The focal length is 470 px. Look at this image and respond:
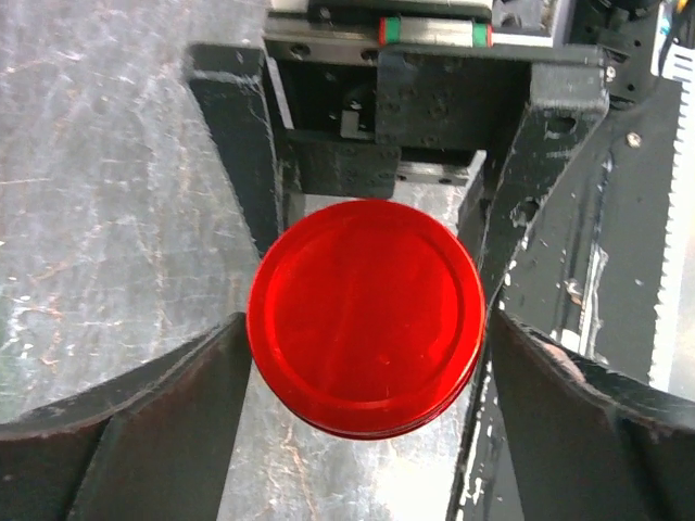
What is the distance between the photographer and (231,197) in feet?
1.087

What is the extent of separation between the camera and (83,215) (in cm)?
32.6

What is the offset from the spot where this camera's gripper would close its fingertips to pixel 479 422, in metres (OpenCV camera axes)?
(0.081, 0.089, 0.158)

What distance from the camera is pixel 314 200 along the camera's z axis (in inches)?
11.01

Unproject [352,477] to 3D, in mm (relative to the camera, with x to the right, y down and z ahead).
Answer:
(3, 138, 299)

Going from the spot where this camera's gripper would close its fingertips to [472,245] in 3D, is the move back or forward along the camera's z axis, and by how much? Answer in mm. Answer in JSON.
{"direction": "forward", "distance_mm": 19}

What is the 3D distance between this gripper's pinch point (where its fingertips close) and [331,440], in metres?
0.182

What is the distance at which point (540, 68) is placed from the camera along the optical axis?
0.118m

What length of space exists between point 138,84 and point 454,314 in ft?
1.060

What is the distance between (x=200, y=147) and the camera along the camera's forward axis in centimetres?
33.8

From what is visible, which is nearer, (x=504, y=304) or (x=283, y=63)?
(x=283, y=63)

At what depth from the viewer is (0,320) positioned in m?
0.312

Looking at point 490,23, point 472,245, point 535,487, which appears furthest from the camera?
point 472,245

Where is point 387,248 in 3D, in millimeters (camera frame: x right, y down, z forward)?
(11, -3, 124)

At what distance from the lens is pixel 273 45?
132 mm

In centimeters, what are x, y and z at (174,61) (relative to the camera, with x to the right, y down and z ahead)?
(-12.6, -14.6, 35.0)

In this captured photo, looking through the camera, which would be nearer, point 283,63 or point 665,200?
point 283,63

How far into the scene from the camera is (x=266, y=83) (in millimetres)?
126

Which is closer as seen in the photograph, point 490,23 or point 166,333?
point 490,23

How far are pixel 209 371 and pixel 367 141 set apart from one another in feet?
0.326

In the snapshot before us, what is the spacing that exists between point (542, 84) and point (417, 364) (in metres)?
0.077

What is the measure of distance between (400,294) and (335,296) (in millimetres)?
17

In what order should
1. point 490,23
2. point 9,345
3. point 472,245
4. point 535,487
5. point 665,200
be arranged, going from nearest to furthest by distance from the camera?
point 535,487
point 490,23
point 472,245
point 9,345
point 665,200

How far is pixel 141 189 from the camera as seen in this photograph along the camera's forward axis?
13.03 inches

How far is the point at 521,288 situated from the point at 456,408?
0.095 metres

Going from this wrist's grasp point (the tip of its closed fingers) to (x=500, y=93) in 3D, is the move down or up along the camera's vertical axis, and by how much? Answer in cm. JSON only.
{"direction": "up", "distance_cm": 6.7}

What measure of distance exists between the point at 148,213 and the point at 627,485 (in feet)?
1.059
